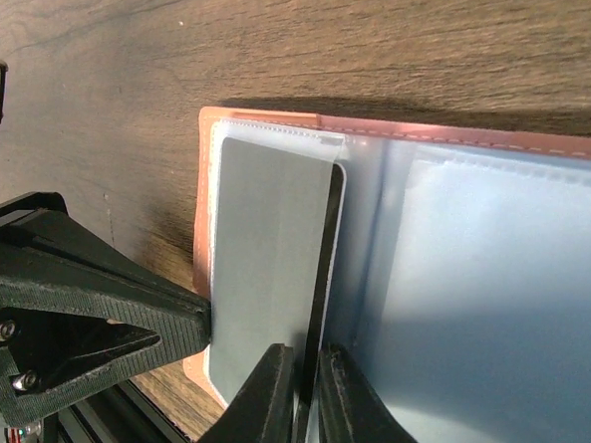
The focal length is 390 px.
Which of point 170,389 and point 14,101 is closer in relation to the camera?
point 170,389

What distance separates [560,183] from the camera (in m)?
0.07

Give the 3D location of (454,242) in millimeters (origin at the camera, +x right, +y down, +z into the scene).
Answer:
(33, 4, 80)

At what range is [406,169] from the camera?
86mm

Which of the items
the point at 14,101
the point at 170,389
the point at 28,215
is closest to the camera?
the point at 28,215

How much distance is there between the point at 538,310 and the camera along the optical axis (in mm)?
71

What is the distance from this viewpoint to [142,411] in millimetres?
201

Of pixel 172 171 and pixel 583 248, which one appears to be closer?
pixel 583 248

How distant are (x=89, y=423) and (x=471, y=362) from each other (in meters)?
0.26

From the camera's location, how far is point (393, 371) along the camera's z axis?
0.09m

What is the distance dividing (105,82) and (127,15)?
37 mm

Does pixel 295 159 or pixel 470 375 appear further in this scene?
pixel 295 159

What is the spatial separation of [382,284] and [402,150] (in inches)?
1.23

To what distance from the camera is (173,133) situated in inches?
6.36

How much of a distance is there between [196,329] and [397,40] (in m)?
0.10

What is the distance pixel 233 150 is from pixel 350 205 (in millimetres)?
45

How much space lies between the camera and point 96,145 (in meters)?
0.22

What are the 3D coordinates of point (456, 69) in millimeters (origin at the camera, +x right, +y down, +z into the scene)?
(35, -33, 83)

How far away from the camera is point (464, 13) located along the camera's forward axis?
0.268 feet

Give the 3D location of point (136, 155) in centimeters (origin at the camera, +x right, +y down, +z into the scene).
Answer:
(-7.6, -3.1, 18.5)

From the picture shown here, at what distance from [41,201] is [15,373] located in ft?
0.26

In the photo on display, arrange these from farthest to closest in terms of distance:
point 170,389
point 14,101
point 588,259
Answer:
point 14,101 → point 170,389 → point 588,259

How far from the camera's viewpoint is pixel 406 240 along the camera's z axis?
87 millimetres
